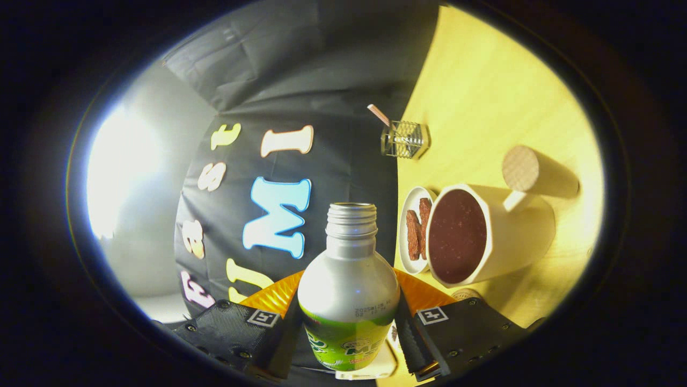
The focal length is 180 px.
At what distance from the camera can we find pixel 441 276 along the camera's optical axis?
0.333 ft

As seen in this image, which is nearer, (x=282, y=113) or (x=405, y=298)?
(x=405, y=298)

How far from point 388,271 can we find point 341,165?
2.052 ft

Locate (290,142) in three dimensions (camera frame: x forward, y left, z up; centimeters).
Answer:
(73.7, 27.2, 30.2)

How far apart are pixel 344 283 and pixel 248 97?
1.184m

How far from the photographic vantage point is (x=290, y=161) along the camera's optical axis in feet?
2.326

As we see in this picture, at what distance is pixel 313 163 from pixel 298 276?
633 mm

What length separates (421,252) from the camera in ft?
1.036

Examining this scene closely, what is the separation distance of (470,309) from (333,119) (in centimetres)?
87.4

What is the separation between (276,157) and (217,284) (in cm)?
78.8

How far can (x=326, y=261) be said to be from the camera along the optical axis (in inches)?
3.82

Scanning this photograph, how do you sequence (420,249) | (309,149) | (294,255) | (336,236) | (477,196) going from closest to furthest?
1. (477,196)
2. (336,236)
3. (420,249)
4. (294,255)
5. (309,149)

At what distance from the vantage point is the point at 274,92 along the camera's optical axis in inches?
28.88

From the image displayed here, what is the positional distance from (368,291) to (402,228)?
371 millimetres

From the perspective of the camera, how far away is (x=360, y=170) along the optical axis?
26.58 inches

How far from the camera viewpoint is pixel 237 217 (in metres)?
0.662

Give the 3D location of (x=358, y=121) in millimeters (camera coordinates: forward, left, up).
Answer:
(744, -41, 421)

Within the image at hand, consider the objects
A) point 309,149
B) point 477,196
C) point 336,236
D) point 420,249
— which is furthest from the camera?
point 309,149

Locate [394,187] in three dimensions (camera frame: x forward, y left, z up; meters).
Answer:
(0.649, -0.169, 0.054)

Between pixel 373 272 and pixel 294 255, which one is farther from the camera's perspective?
pixel 294 255

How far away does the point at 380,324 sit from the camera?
83 mm

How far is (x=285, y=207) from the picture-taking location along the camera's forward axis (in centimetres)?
65.6

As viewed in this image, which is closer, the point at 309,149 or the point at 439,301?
the point at 439,301
